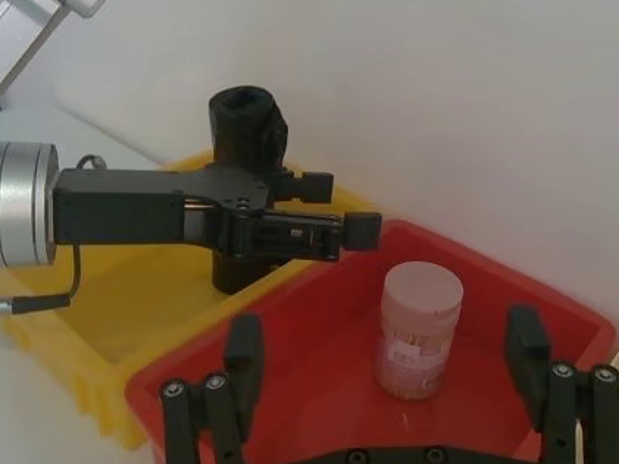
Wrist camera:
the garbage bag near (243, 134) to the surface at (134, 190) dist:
12.2cm.
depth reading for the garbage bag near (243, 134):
37.5cm.
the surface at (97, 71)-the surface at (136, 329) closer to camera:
The surface at (136, 329).
